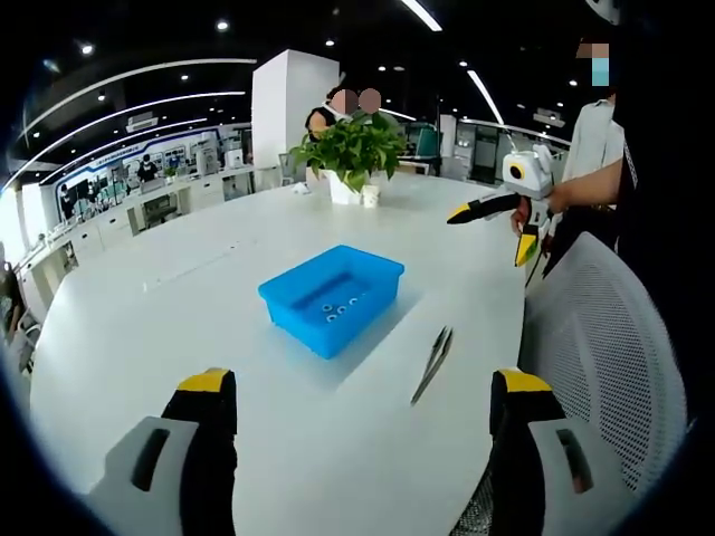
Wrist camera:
> Please tell me the depth of point (183, 207) as seen from the camera.
2259 millimeters.
> Point (173, 360) — depth?
211 millimeters.
> am i right that point (259, 216) is further from camera than point (456, 135)
No.
> What's the distance from my viewpoint to point (335, 444)?
159 millimeters.
> depth of point (485, 440)
151 millimeters.
> I need to know if point (475, 333) is closer than 150 millimeters to the camera.
No.
